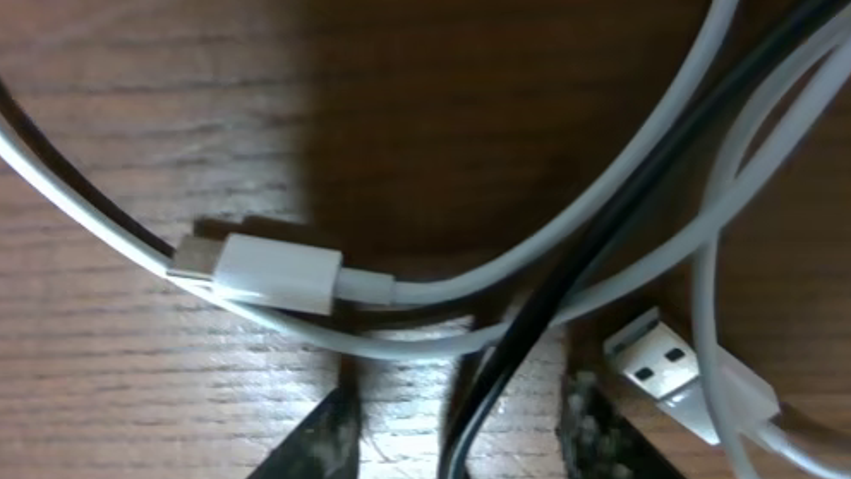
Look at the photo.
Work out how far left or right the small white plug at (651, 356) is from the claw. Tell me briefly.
Close to 0.033 m right.

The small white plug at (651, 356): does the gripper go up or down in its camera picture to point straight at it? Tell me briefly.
Up, in the image.

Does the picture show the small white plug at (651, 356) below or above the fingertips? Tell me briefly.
The small white plug at (651, 356) appears above the fingertips in the picture.

